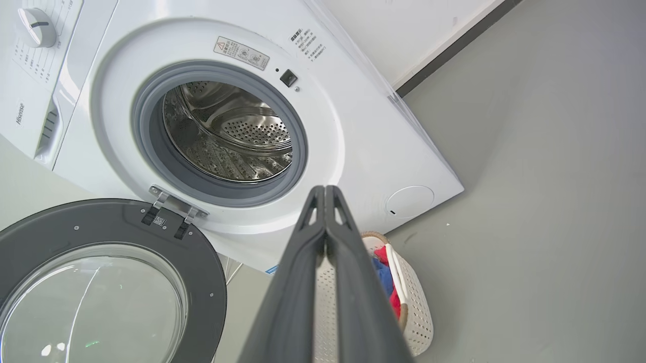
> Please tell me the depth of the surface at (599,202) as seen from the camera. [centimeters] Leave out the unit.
40.3
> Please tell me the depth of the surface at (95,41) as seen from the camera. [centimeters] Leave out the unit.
35.7
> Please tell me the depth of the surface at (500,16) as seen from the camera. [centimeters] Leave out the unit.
83.5
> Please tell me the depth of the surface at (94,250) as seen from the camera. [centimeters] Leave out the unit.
46.3
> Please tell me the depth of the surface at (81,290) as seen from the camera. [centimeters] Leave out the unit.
44.2
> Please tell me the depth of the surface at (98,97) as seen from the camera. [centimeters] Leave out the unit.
41.9
